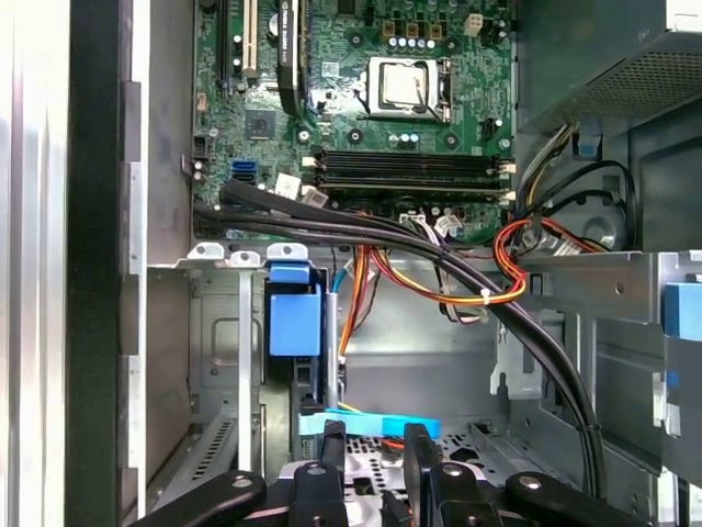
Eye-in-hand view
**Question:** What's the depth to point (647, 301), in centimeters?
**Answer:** Roughly 20.5 cm

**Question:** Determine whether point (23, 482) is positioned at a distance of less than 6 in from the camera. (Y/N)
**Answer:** N

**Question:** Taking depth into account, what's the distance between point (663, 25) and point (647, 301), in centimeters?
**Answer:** Roughly 13.2 cm

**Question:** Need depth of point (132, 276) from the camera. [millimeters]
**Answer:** Roughly 171 mm

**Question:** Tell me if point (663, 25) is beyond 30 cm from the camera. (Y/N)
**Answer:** N

